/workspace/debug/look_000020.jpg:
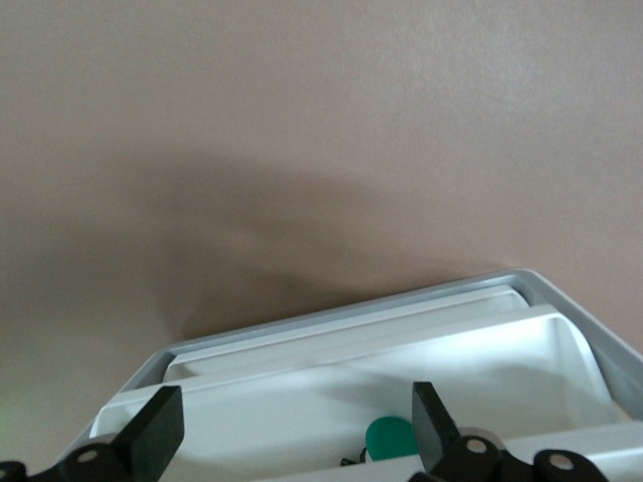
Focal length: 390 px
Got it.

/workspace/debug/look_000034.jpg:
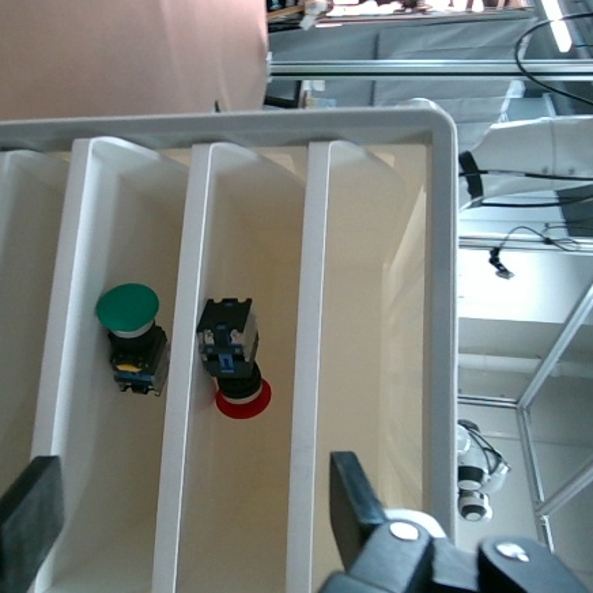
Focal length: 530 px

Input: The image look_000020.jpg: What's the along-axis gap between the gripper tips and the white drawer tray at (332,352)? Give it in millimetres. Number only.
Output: 39
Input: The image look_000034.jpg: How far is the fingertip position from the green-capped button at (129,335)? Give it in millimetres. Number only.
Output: 167
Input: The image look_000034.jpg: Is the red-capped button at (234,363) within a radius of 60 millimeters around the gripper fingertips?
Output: nope
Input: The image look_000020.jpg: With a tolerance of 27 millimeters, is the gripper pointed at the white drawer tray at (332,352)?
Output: yep
